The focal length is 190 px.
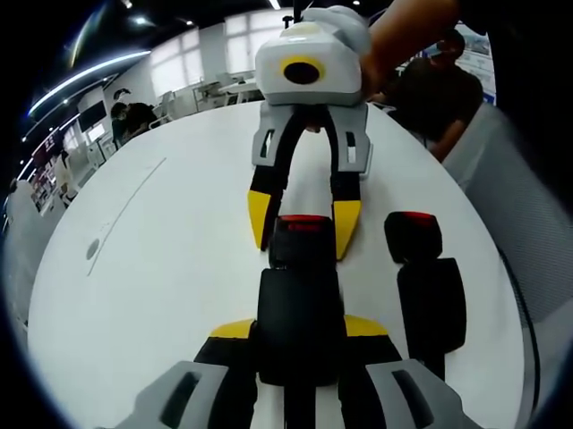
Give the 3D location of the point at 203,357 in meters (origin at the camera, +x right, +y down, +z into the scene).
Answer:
(-0.040, 0.056, 0.062)

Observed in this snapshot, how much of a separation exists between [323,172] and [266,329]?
20.7 centimetres

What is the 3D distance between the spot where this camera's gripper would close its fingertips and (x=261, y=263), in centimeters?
6.3

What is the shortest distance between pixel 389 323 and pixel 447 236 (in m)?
0.13

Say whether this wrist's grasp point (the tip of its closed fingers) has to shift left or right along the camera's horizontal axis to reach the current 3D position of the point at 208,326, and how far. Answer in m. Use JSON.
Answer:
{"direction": "left", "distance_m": 0.073}

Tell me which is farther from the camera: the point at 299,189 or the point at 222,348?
the point at 299,189

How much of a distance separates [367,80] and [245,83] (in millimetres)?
1930

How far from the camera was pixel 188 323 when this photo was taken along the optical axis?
0.12 m

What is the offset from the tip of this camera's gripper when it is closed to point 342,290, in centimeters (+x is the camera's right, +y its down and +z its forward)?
(3.3, -0.9, 2.6)

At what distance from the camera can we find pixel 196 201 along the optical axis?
222mm

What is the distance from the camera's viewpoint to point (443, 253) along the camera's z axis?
155 mm

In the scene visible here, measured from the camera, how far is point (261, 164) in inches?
5.98

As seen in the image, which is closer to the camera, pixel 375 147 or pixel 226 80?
pixel 375 147

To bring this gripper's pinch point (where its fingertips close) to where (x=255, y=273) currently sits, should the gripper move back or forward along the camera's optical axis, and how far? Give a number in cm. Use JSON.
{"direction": "forward", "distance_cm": 4.0}

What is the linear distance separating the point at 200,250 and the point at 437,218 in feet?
0.89

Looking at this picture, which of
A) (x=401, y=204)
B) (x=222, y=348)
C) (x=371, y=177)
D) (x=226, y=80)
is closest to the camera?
(x=222, y=348)

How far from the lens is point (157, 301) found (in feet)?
0.44

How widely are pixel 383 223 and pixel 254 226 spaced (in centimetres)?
12.9

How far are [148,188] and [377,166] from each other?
0.39m

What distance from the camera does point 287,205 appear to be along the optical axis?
207 mm

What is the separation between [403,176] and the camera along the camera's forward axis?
24.1 centimetres

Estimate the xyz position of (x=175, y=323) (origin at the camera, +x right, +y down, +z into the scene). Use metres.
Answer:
(-0.102, 0.081, 0.123)

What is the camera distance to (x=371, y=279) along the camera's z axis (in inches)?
5.73

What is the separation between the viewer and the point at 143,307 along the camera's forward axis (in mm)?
129

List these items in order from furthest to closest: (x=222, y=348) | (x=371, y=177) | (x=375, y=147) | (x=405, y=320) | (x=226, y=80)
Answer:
(x=226, y=80), (x=375, y=147), (x=371, y=177), (x=405, y=320), (x=222, y=348)

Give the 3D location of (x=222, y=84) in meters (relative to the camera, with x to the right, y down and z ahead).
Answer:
(-0.870, -1.710, 1.632)
